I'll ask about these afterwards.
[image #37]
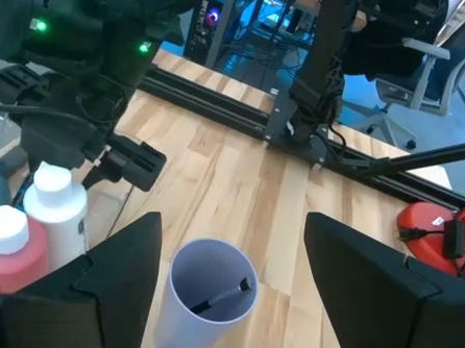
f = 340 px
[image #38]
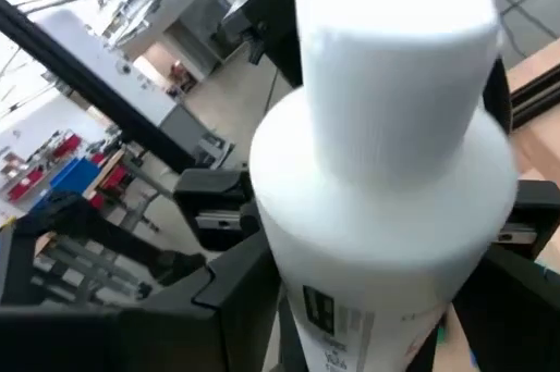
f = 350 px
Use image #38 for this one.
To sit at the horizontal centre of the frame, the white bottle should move left.
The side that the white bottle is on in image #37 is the left.
